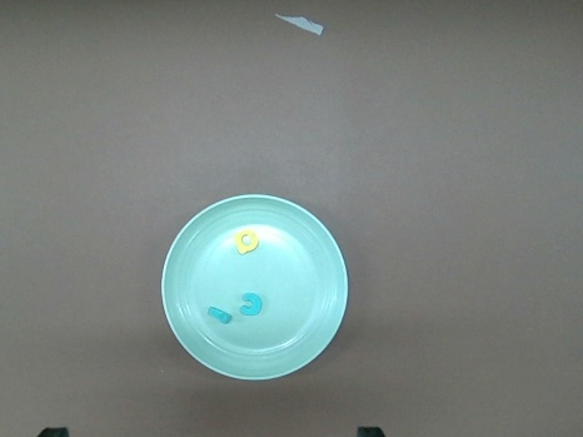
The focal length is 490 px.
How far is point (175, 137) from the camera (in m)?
0.540
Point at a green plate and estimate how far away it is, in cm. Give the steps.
Location: (254, 283)
Opposite edges: (162, 287), (347, 287)
Size in pixels = 347 − 162 = 185 px
Actual size ≈ 19.7 cm
Distance = focal length × actual size / size in pixels = 490 × 19.7 / 185 = 52.2 cm
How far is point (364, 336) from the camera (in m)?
0.537
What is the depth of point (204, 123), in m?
0.538
